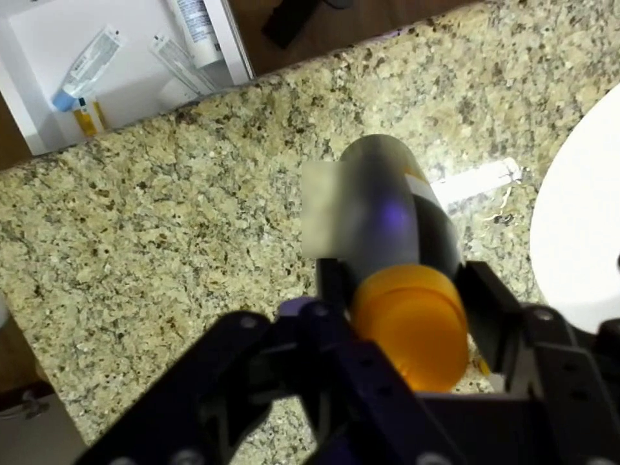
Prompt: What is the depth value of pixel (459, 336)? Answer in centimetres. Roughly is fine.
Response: Approximately 13 centimetres

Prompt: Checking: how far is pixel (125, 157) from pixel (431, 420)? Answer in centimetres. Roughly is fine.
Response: Approximately 43 centimetres

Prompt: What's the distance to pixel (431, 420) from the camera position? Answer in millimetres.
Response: Approximately 78 millimetres

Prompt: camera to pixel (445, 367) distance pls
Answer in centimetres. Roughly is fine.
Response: Approximately 13 centimetres

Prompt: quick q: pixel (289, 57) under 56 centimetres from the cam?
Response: No

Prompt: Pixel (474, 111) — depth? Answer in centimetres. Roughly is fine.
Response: Approximately 45 centimetres

